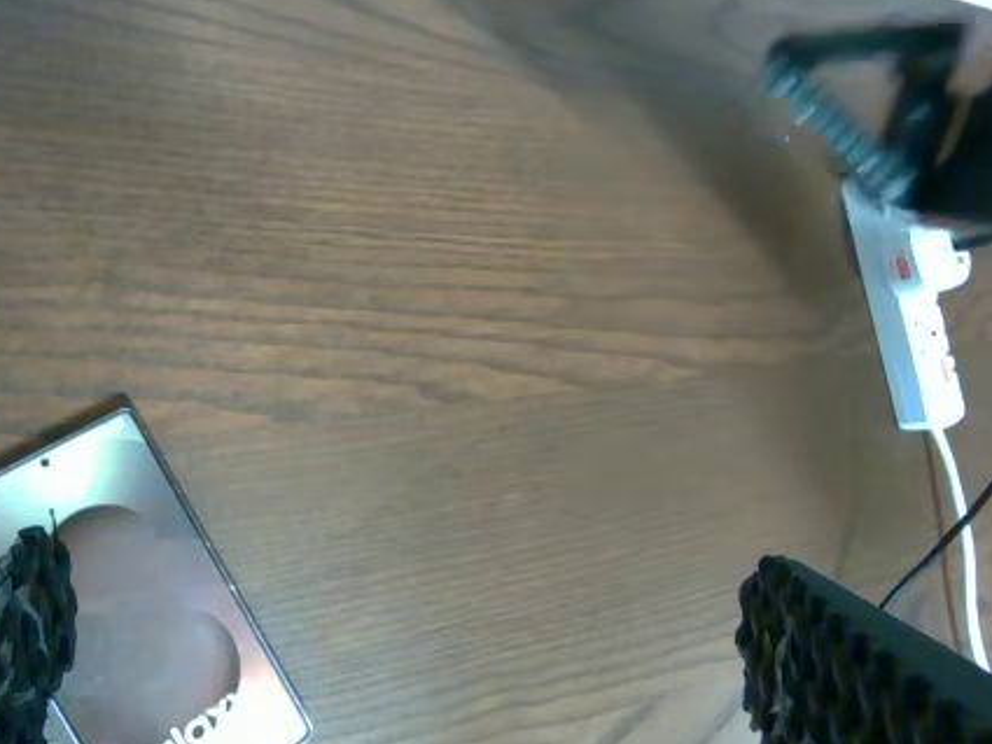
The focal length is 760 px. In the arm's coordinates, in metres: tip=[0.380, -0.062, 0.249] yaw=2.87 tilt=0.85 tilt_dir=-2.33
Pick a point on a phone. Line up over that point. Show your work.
Phone: pixel (173, 682)
Where the gripper would land: (129, 555)
Error right in the image: about 0.023 m
Error up in the image: about -0.050 m
Image right, in the arm's axes = (cos(yaw), sin(yaw)) = (cos(2.87), sin(2.87)) = (-0.963, 0.268)
Image up, in the arm's axes = (-sin(yaw), cos(yaw)) = (-0.268, -0.963)
Move = error right * image right + error up * image up = 0.023 * (-0.963, 0.268) + (-0.050) * (-0.268, -0.963) = (-0.009, 0.054) m
Target = tip + move = (0.380, -0.062) + (-0.009, 0.054) = (0.371, -0.008) m
Length of the move = sqrt((-0.009)^2 + 0.054^2) = 0.055 m
Lined up before the move (within 0.02 m)? 0.055 >= 0.02, so no
